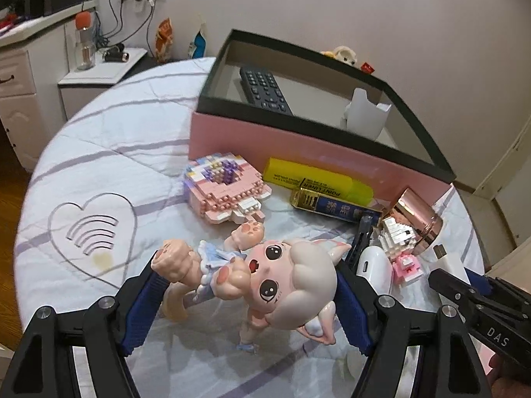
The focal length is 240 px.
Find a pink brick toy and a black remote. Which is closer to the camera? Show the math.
Pink brick toy: at (224, 188), depth ~ 15.0 cm
Black remote: at (259, 84), depth ~ 26.6 cm
Compare the depths: 15.0 < 26.6
Closer: pink brick toy
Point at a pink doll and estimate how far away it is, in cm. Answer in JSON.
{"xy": [285, 280], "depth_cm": 8.1}
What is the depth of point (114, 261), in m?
0.122
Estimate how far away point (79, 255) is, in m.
0.117
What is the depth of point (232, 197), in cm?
14.8
